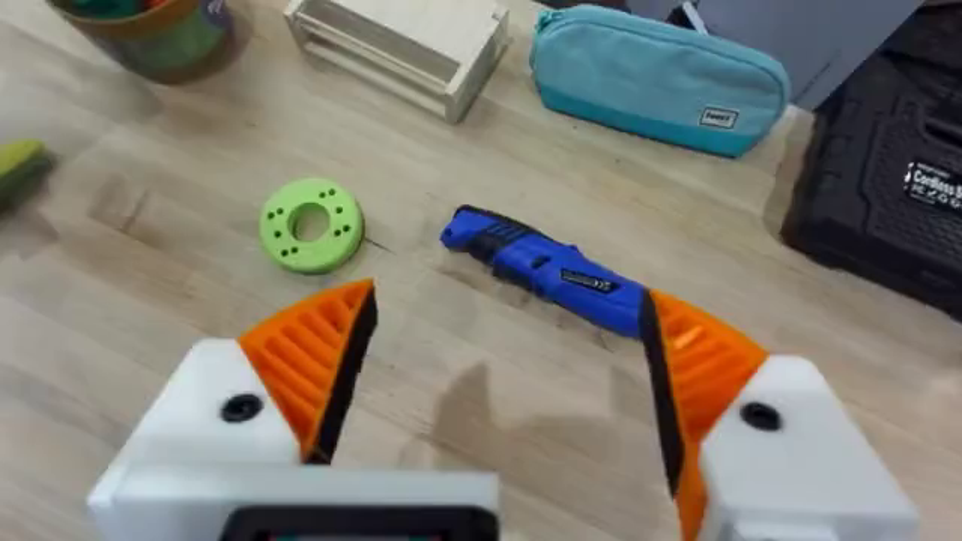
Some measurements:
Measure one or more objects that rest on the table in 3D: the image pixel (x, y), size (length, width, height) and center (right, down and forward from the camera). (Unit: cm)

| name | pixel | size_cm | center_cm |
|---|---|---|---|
| green plastic ring | [344, 235] | [9.0, 8.5, 2.1] | [-15.1, -3.7, 50.1] |

